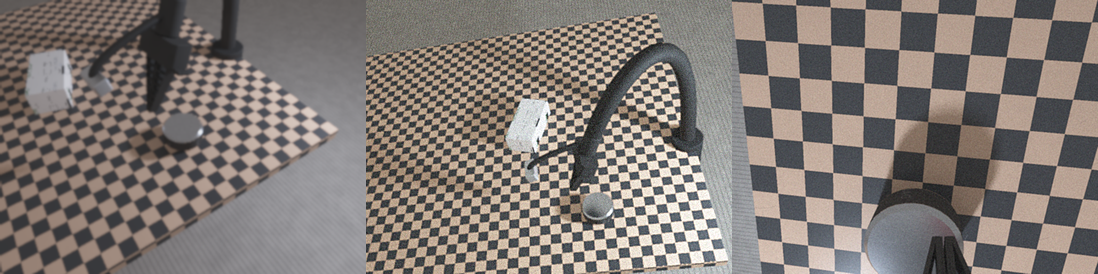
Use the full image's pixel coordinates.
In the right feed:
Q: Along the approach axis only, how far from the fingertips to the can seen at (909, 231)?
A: I'd say 4.3 centimetres.
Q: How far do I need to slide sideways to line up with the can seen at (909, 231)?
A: About 2.0 centimetres left, I think.
